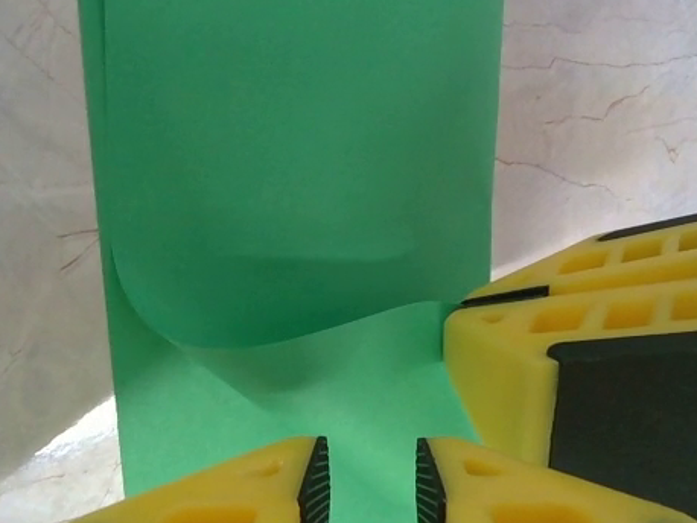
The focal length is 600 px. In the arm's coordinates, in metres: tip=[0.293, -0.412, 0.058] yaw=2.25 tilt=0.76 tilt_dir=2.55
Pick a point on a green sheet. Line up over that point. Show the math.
Green sheet: pixel (292, 37)
Spot straight below the gripper: (248, 386)
Gap right in the picture ≈ 0.014 m
Gap up in the picture ≈ 0.066 m
Picture right, in the arm's axes = (cos(yaw), sin(yaw)) = (cos(2.25), sin(2.25)) = (-0.628, 0.778)
Picture up, in the arm's axes = (-sin(yaw), cos(yaw)) = (-0.778, -0.628)
Move = gap right × picture right + gap up × picture up = 0.014 × (-0.628, 0.778) + 0.066 × (-0.778, -0.628) = (-0.060, -0.031) m
New position = tip + move = (0.293, -0.412) + (-0.060, -0.031) = (0.233, -0.443) m
Distance to move = √((-0.060)² + (-0.031)²) = 0.068 m
Lined up already (within 0.02 m)? 0.068 ≥ 0.02, so no
